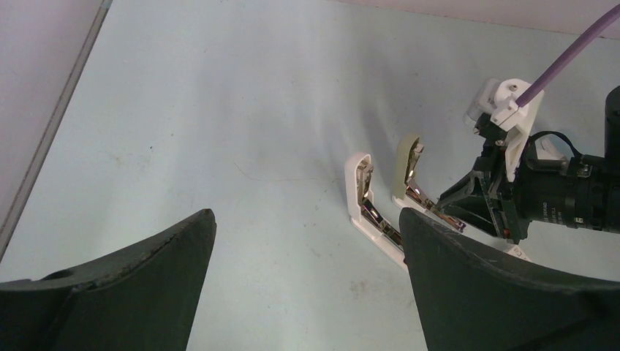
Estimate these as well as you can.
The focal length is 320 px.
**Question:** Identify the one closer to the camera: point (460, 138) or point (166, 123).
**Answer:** point (166, 123)

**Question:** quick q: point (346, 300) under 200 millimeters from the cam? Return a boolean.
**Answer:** False

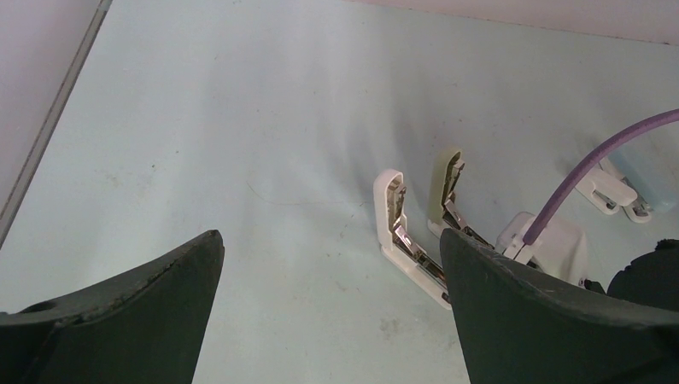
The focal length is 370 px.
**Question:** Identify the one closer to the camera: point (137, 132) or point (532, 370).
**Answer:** point (532, 370)

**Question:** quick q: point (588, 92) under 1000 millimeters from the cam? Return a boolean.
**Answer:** True

